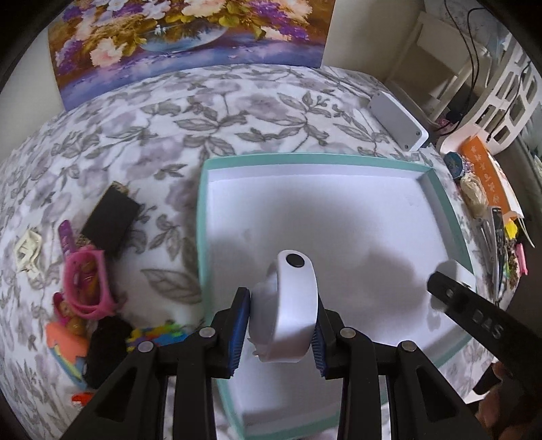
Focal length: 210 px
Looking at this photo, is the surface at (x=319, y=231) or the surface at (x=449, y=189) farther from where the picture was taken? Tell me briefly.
The surface at (x=449, y=189), I'd say.

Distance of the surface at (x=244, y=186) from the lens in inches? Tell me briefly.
Close to 7.6 in.

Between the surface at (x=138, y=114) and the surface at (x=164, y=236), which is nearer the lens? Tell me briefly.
Should be the surface at (x=164, y=236).

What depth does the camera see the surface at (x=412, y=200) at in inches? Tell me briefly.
Roughly 8.9 in from the viewpoint.

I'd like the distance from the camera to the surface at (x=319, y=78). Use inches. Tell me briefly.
12.2 in.

